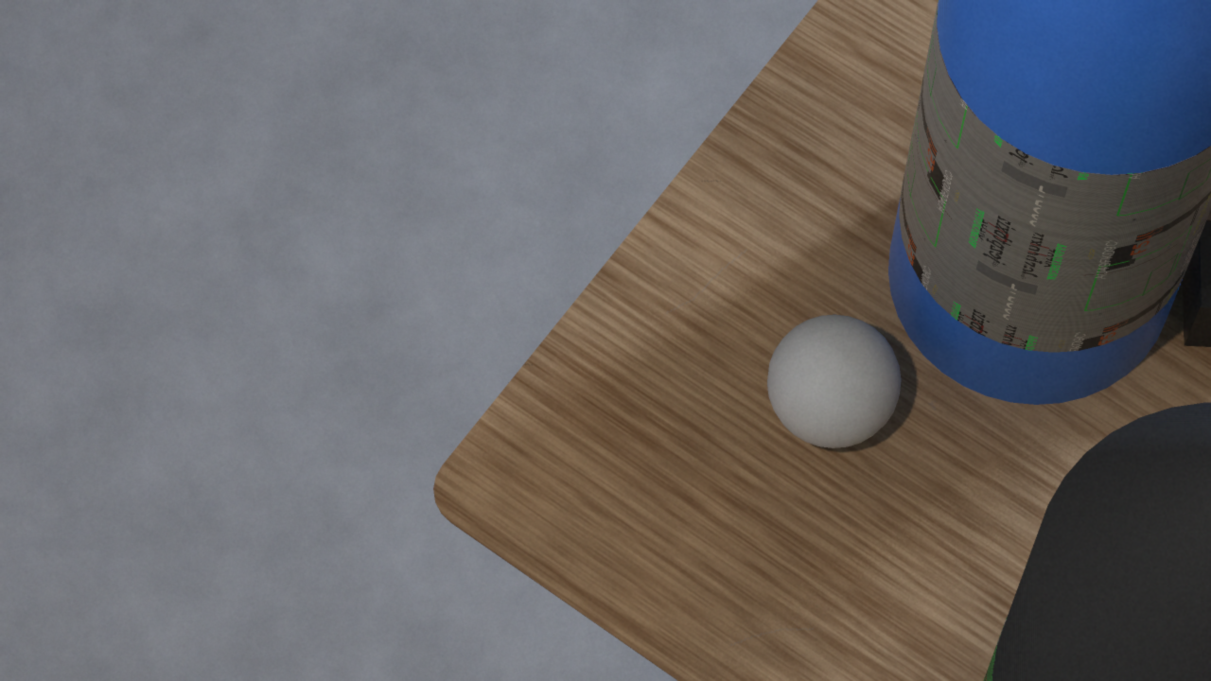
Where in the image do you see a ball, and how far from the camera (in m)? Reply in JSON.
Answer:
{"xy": [833, 381], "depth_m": 0.918}

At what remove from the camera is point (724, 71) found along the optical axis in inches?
78.73

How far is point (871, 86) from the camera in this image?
39.40 inches

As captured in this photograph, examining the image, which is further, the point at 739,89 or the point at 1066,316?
the point at 739,89

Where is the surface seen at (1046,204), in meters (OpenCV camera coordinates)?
(0.117, -0.036, 0.836)

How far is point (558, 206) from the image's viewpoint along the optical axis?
77.20 inches

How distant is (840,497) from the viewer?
3.098 feet

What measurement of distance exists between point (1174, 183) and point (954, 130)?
60mm

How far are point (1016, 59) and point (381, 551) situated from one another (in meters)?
1.129

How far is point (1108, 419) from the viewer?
955 mm

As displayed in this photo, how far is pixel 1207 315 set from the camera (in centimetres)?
94.3

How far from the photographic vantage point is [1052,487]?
946 mm

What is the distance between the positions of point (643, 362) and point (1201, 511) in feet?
1.123

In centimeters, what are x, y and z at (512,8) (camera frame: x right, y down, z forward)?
(-6.0, -21.4, 201.8)

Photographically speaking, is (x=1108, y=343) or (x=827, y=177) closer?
(x=1108, y=343)

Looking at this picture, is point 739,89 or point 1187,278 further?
point 739,89

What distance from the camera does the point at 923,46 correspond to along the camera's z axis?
1007mm
